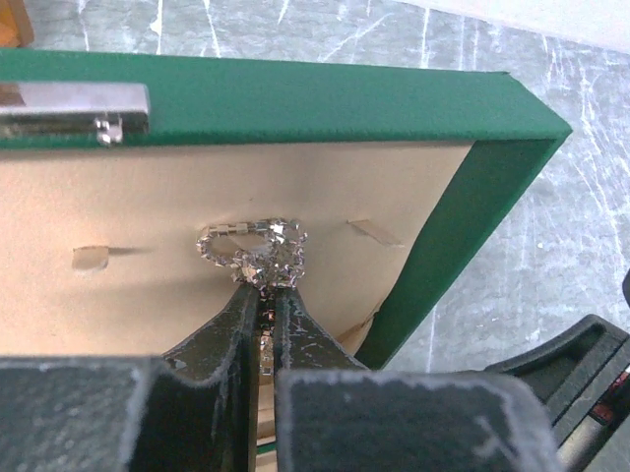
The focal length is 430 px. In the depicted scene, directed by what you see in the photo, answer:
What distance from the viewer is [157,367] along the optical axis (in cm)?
3.6

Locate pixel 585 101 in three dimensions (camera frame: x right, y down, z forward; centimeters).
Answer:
(30.8, -15.3, 50.1)

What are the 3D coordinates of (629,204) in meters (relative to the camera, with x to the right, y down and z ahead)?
(0.328, -0.033, 0.460)

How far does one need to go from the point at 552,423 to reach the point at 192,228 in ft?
0.41

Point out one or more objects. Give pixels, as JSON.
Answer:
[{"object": "glittering silvery chain", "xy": [260, 249]}]

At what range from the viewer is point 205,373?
0.229 feet

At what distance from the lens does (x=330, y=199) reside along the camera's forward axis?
0.454ft

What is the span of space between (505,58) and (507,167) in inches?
16.68

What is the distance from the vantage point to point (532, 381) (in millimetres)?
154

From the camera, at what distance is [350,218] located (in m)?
0.15

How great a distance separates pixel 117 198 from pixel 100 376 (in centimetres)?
8.7

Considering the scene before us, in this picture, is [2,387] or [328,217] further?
[328,217]

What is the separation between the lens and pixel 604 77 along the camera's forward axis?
534 mm

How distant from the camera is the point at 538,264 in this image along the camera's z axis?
1.265ft

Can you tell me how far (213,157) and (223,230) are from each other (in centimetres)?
2.8

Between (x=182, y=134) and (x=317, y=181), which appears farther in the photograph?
(x=317, y=181)

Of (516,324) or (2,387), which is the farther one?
(516,324)

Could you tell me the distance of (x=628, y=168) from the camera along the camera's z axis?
482mm
